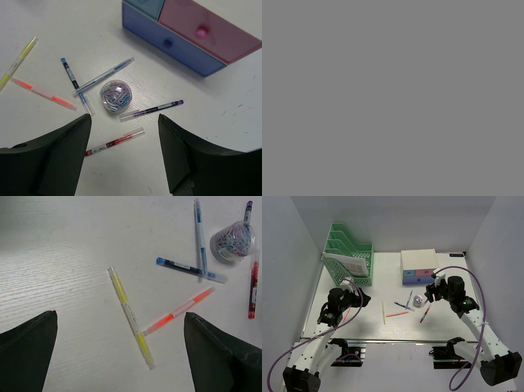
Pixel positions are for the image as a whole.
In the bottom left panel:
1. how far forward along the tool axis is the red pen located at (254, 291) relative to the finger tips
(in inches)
8.2in.
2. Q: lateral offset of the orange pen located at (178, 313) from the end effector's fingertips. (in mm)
Right 81mm.
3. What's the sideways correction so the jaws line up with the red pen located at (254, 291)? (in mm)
Right 238mm.
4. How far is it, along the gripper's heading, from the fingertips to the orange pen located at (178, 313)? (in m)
0.133m.
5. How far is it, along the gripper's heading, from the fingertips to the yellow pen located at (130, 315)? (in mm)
110mm.
